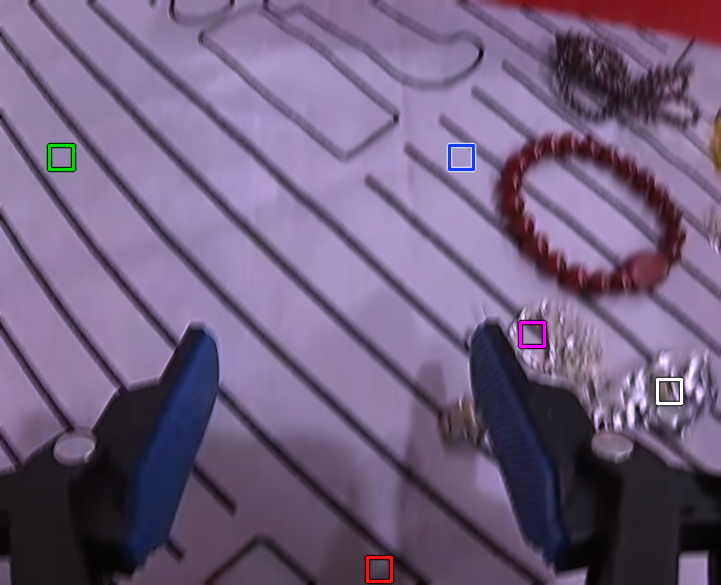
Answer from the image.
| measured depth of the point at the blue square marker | 0.180 m |
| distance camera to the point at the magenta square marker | 0.159 m |
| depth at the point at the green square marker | 0.165 m |
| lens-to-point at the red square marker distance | 0.131 m |
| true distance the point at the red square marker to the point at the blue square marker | 0.126 m |
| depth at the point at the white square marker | 0.149 m |
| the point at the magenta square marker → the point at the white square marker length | 0.045 m |
